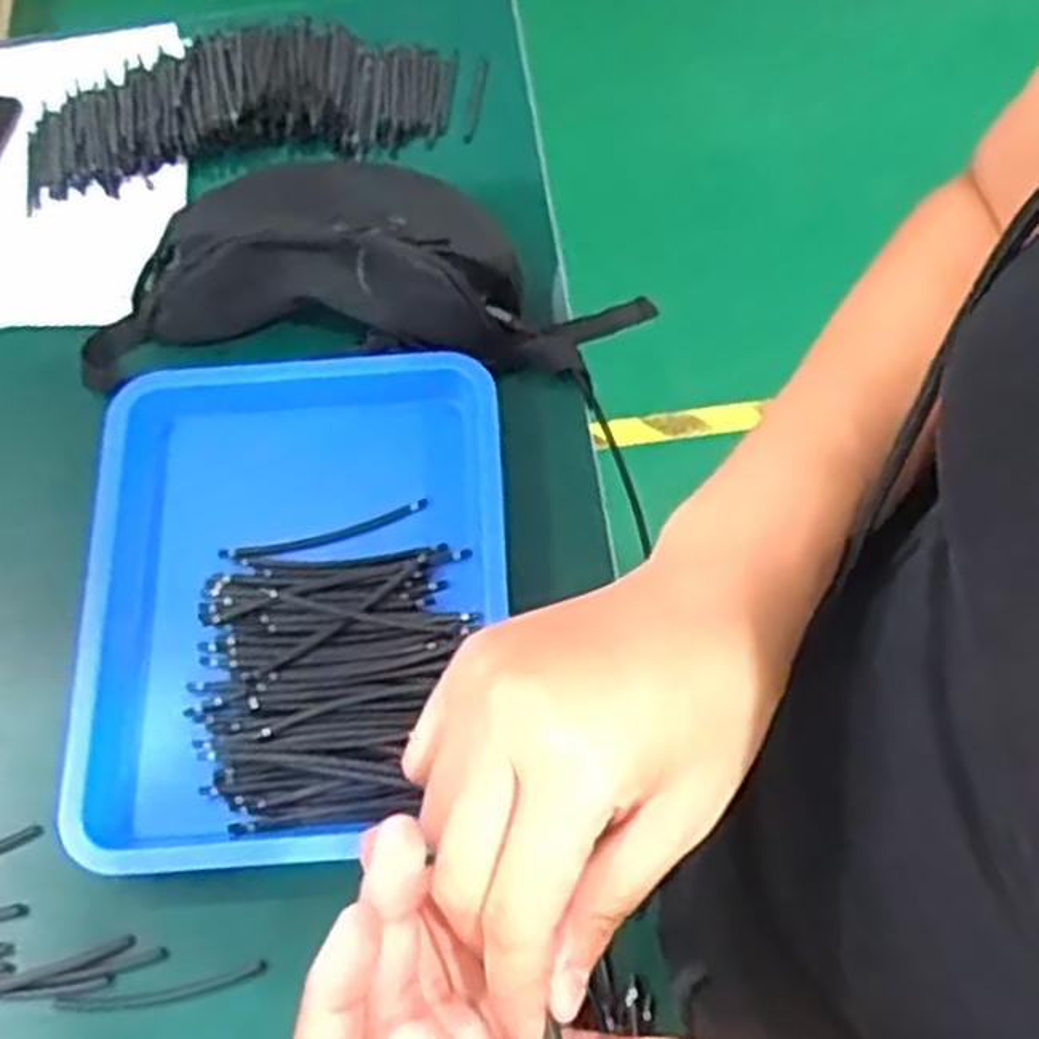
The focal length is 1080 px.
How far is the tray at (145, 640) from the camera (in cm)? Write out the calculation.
Endpoints: (272, 363), (272, 867)
Actual size ≈ 32.3 cm
Size in pixels = 867 − 363 = 504 px
Depth = focal length × actual size / size in pixels = 1080 × 32.3 / 504 = 69.2 cm
